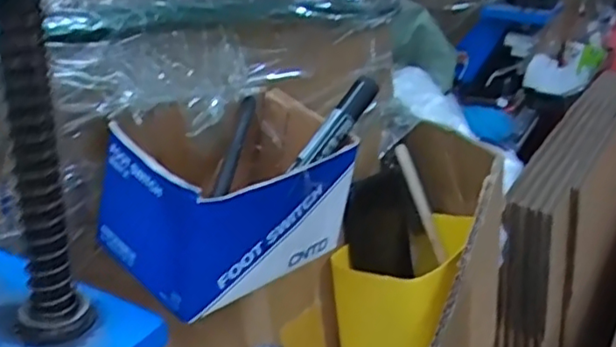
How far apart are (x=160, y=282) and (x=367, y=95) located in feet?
0.50

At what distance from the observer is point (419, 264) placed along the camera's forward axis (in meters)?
0.59

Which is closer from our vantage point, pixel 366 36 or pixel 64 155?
pixel 64 155

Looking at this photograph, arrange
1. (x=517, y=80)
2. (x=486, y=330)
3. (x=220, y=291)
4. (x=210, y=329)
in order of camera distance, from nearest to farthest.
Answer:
(x=220, y=291) < (x=210, y=329) < (x=486, y=330) < (x=517, y=80)

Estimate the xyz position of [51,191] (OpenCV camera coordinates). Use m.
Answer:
(-0.103, 0.007, 0.254)

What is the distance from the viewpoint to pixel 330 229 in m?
0.38

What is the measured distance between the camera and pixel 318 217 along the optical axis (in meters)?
0.36

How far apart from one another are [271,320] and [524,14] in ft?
2.76

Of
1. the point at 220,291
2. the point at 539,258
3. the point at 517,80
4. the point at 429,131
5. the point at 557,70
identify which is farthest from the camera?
the point at 557,70

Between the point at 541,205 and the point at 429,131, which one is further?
the point at 541,205

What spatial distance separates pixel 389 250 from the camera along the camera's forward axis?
22.56 inches

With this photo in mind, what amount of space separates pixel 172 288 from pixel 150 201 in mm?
45

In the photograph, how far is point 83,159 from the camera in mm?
345

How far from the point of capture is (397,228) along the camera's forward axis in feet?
1.92

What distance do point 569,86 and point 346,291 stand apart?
1.11 metres

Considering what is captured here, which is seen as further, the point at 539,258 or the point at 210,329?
the point at 539,258

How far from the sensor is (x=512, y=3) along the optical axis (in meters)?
1.14

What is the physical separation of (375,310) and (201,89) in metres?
0.23

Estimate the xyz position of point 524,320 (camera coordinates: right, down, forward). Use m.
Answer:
(0.283, 0.192, 0.829)

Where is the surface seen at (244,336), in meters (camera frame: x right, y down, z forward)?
(-0.046, 0.117, 0.456)

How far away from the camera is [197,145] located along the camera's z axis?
37.5 cm

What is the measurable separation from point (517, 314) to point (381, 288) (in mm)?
410

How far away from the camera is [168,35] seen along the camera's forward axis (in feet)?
1.18
